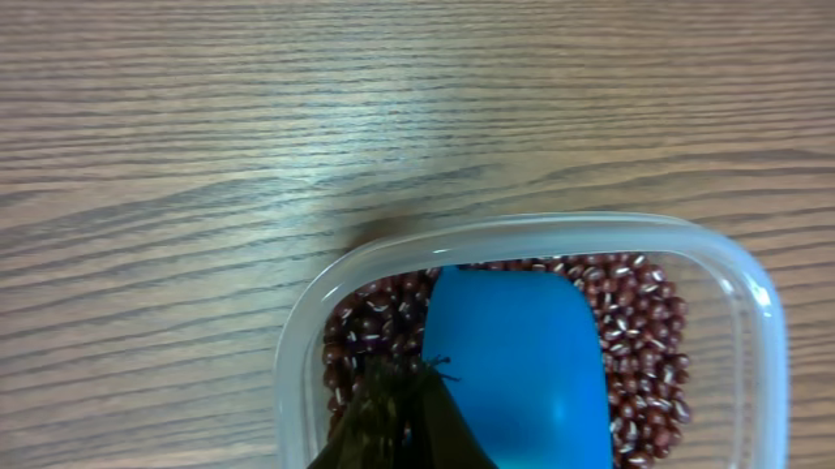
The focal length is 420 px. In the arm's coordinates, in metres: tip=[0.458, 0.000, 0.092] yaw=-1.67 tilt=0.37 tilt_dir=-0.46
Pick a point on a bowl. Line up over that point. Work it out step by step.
Bowl: at (744, 383)
Where the gripper would land: (393, 319)
Gap right in the image ≈ 0.117 m
Gap up in the image ≈ -0.020 m
Image right, in the arm's axes = (cos(yaw), sin(yaw)) = (cos(-1.67), sin(-1.67)) = (-0.099, -0.995)
Image up, in the arm's axes = (-sin(yaw), cos(yaw)) = (0.995, -0.099)
Move = gap right × image right + gap up × image up = 0.117 × (-0.099, -0.995) + (-0.020) × (0.995, -0.099) = (-0.031, -0.114) m
Target = tip + move = (0.458, 0.000) + (-0.031, -0.114) = (0.427, -0.114) m
Length of the move = √((-0.031)² + (-0.114)²) = 0.118 m
Lined up before moving (within 0.02 m)? 0.118 ≥ 0.02, so no
